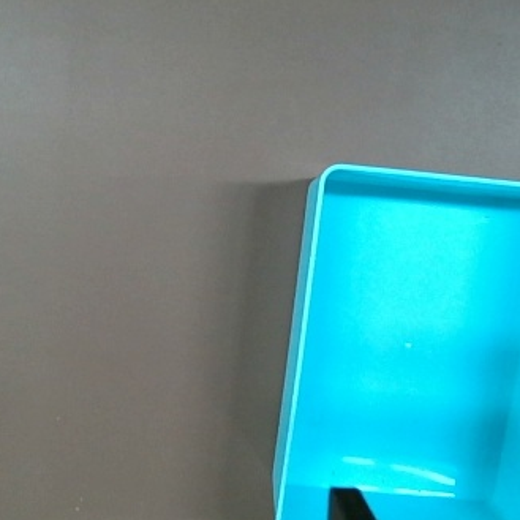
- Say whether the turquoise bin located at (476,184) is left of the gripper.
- No
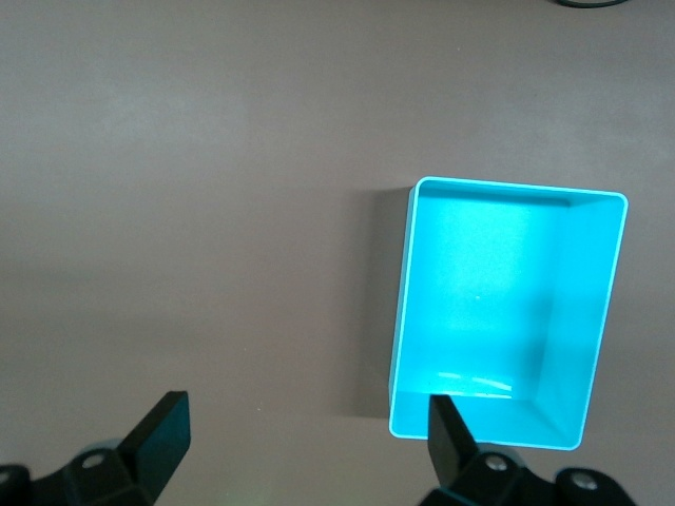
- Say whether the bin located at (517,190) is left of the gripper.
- No
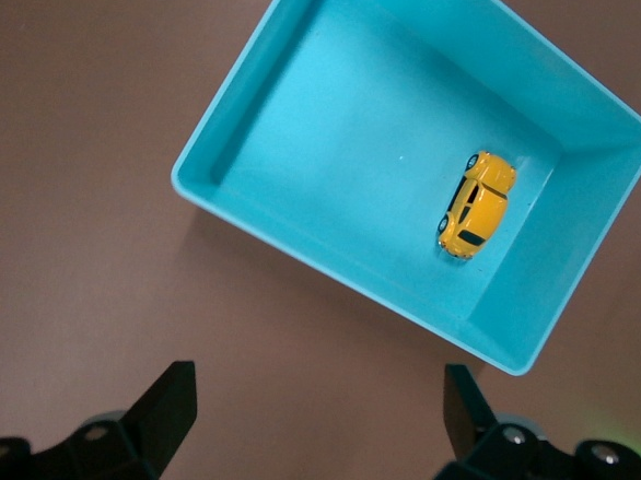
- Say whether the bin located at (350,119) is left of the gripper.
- No
